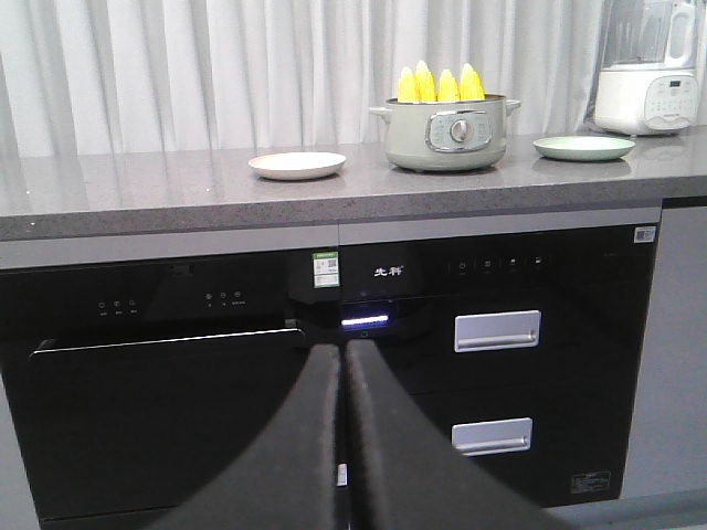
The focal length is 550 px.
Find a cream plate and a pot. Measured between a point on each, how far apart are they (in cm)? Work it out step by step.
Cream plate: pixel (288, 171), depth ≈ 102.5 cm
Pot: pixel (433, 135), depth ≈ 101.0 cm
Difference in the image plane ≈ 27.6 cm
Depth difference = 102.5 − 101.0 = 1.5 cm
Straight-line distance = √(difference in the image plane² + depth difference²) = √(27.6² + 1.5²) = 27.6 cm
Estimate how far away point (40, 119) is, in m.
1.443
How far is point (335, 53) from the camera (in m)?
1.461
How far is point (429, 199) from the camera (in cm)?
93.2
